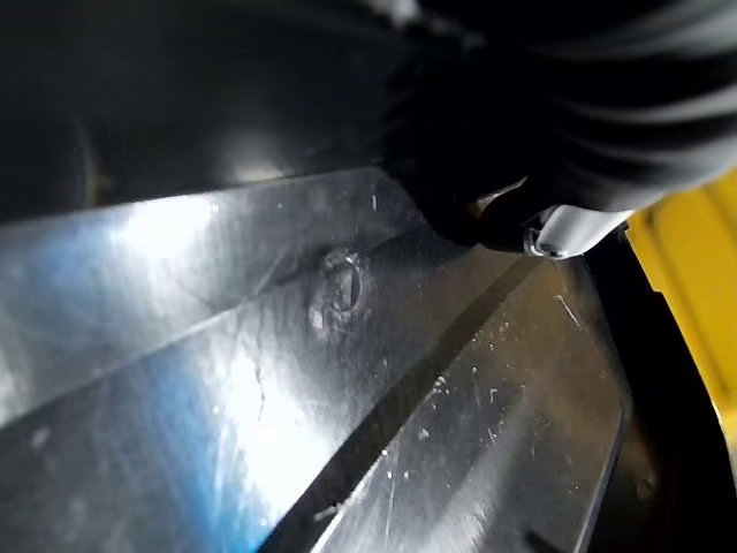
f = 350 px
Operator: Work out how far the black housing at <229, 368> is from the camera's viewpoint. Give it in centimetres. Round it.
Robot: 6
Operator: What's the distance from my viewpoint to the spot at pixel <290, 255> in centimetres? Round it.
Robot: 7
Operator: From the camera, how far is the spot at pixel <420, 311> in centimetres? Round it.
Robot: 9
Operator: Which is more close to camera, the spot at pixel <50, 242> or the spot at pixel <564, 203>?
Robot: spot at pixel <50, 242>
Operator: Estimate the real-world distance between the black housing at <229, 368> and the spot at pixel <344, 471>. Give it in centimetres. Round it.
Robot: 3
